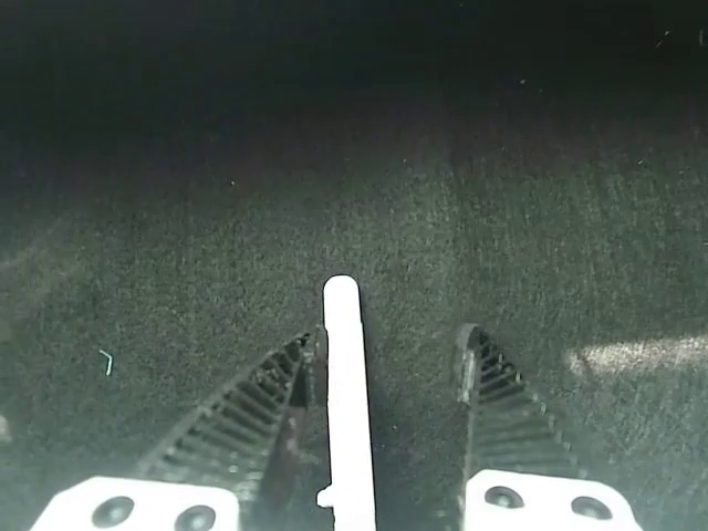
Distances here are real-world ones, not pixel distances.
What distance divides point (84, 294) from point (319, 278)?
8.7 centimetres

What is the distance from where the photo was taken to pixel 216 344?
0.583 feet

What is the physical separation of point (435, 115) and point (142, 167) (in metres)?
0.111

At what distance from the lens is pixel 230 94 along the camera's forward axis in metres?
0.196

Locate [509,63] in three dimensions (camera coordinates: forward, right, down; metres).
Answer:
(0.195, 0.054, -0.079)

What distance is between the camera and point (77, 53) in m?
0.200

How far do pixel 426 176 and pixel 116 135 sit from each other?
119 mm

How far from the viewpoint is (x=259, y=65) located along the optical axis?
0.648ft

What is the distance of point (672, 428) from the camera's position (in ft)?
0.529

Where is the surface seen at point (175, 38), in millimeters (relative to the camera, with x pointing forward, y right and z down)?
(200, -78, -91)

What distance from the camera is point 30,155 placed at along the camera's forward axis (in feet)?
0.643

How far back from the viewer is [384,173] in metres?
0.192

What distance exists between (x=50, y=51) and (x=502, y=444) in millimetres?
222

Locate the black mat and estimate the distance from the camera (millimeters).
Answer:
(222, 166), 189 millimeters

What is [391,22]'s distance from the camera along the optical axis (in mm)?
200
